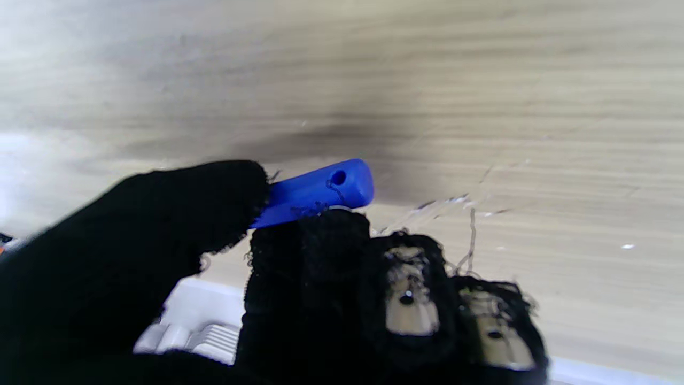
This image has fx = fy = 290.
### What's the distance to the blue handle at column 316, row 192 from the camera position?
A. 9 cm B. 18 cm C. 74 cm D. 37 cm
A

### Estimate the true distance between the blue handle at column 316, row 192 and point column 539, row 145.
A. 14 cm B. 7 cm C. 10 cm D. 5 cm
B

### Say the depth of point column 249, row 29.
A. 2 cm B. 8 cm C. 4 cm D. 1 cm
B

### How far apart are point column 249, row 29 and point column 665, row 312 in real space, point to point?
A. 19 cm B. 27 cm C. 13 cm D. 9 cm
B

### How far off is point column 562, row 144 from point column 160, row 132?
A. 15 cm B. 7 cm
A

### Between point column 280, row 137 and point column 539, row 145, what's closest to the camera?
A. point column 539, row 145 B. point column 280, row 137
A

